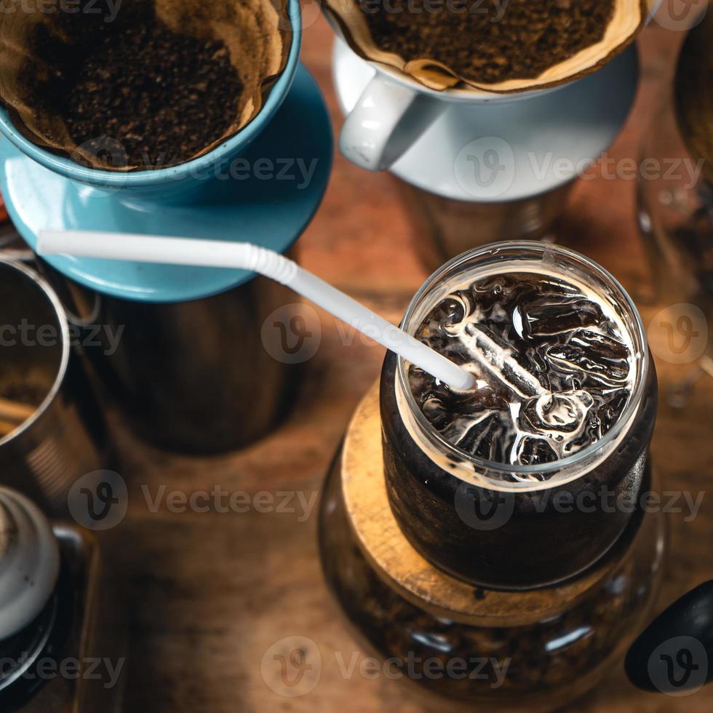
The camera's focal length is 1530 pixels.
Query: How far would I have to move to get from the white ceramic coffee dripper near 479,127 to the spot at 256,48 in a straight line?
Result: 3.5 inches
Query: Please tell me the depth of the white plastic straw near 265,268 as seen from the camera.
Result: 16.0 inches
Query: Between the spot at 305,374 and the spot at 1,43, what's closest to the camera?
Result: the spot at 1,43
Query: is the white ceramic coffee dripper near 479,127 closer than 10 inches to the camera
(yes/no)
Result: no
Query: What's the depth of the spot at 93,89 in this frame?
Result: 19.4 inches
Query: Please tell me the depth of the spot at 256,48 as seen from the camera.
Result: 19.3 inches
